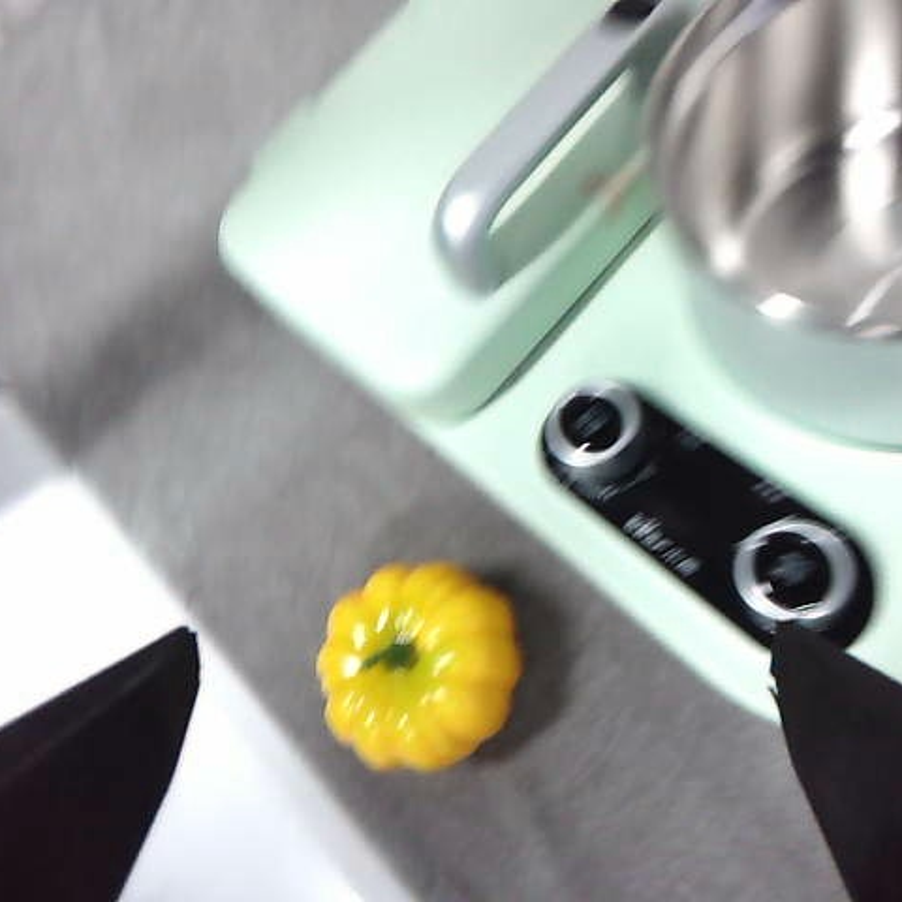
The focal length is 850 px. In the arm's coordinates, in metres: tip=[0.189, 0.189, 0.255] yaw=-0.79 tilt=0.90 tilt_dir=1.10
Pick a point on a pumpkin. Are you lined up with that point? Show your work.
Pumpkin: at (418, 666)
Where the gripper would land if lowered straight down: (710, 788)
Offset right in the image ≈ -0.096 m
Offset up in the image ≈ 0.040 m
Image right, in the arm's axes = (cos(yaw), sin(yaw)) = (cos(-0.79), sin(-0.79)) = (0.704, -0.710)
Image up, in the arm's axes = (-sin(yaw), cos(yaw)) = (0.710, 0.704)
Move = offset right · image right + offset up · image up = -0.096 · (0.704, -0.710) + 0.040 · (0.710, 0.704) = (-0.039, 0.096) m
Goal = tip + move = (0.189, 0.189) + (-0.039, 0.096) = (0.150, 0.285) m
Length of the move = √((-0.039)² + 0.096²) = 0.104 m
Lined up (within 0.02 m)? 0.104 ≥ 0.02, so no
